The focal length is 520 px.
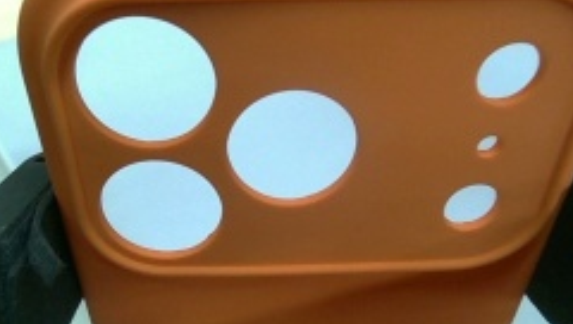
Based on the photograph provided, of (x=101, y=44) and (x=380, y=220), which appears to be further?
(x=101, y=44)

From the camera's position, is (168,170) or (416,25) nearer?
(416,25)

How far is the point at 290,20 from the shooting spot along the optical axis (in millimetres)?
62

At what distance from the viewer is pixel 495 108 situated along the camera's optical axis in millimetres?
70

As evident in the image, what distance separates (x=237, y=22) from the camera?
0.202 ft

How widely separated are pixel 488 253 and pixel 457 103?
2.8cm

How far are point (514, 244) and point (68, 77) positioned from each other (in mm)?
70

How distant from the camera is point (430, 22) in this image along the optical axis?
0.063 meters

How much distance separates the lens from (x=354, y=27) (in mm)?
63

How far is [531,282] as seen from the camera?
0.092 metres

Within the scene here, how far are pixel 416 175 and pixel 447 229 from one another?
12 millimetres

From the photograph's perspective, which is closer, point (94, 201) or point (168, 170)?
point (94, 201)

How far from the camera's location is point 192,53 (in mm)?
416

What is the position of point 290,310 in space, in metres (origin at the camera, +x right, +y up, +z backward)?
(0.000, -0.025, -0.086)

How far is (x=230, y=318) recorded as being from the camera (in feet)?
0.284

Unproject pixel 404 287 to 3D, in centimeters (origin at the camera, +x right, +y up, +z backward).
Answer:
(1.9, -2.0, -8.6)
